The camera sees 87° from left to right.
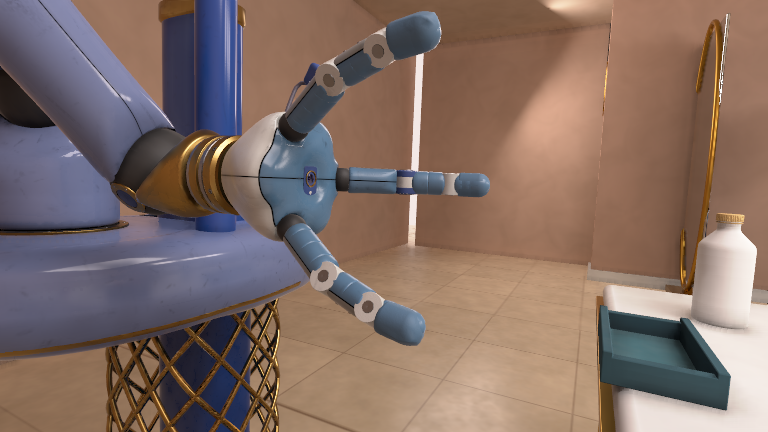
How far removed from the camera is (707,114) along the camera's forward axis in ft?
11.534

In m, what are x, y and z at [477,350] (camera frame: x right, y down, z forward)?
(0.563, 0.810, 2.450)

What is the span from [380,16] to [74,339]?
534.4 centimetres

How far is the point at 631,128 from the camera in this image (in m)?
4.181

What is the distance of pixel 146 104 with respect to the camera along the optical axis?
316mm

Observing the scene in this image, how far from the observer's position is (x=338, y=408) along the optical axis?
1776mm

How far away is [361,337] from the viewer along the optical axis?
101.64 inches

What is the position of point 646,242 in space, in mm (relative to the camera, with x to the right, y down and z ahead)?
(2699, 272, 4182)

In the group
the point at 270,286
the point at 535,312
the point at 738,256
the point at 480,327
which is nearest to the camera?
the point at 270,286

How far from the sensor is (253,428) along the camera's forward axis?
63.50 inches

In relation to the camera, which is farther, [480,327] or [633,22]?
[633,22]

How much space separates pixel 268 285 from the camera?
0.571 metres

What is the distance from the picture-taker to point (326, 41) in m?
4.242

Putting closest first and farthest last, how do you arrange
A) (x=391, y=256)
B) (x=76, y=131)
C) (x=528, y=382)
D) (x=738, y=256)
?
(x=76, y=131)
(x=738, y=256)
(x=528, y=382)
(x=391, y=256)

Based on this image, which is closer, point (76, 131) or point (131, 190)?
point (76, 131)

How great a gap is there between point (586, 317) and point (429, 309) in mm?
1214

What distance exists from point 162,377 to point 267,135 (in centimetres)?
51.7

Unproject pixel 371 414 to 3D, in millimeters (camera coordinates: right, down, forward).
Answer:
(-53, 849, 1740)

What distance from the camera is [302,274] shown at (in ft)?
2.159

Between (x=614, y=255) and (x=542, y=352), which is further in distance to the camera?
(x=614, y=255)

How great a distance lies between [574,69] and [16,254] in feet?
19.259

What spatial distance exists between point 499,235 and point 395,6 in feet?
10.698

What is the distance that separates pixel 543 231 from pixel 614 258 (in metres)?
1.216
